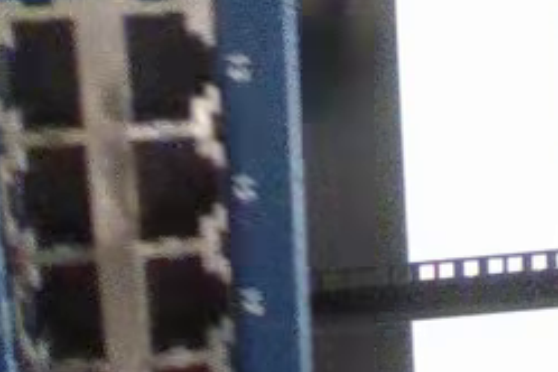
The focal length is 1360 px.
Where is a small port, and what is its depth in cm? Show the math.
Position in the image: (184, 292)
Edges: (186, 259), (192, 348)
Size in the image = √((192 − 186)² + (348 − 259)²) = 89 px
Physical size ≈ 1.1 cm
Depth = focal length × physical size ÷ size in the image = 1360 × 1.1 ÷ 89 = 16.8 cm
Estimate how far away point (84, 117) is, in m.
0.157
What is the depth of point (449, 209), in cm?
291.9
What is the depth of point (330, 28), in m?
2.803
